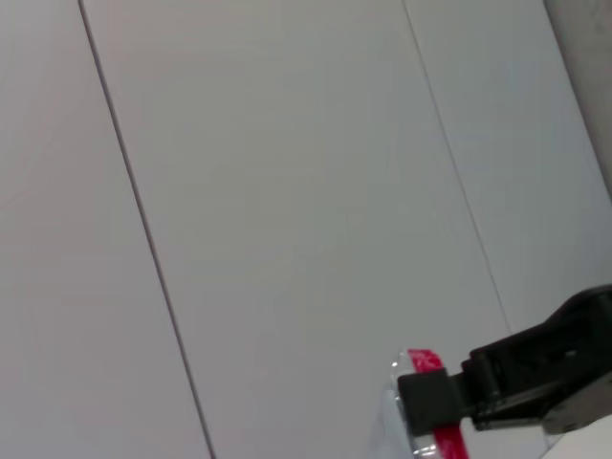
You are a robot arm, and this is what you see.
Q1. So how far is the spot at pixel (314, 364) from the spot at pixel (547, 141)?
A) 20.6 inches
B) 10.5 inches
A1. A

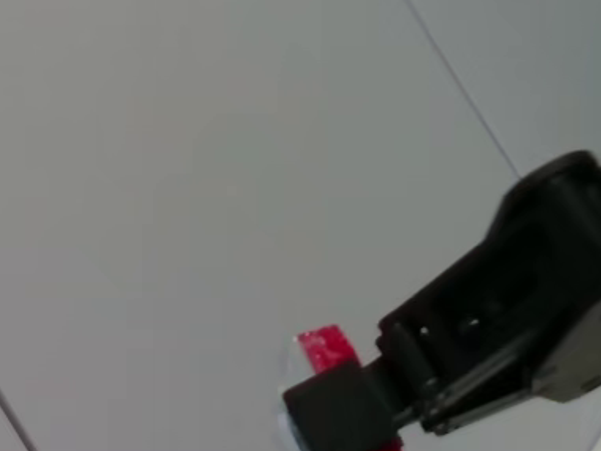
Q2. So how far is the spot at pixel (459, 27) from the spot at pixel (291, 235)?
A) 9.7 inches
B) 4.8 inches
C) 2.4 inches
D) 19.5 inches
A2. A

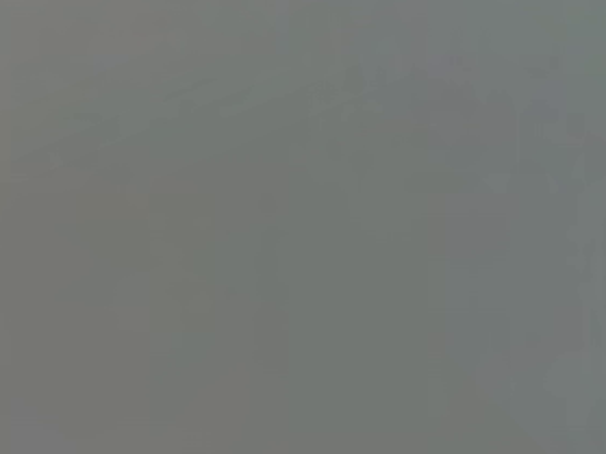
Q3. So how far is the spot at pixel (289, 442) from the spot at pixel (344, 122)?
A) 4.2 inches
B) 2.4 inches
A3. A

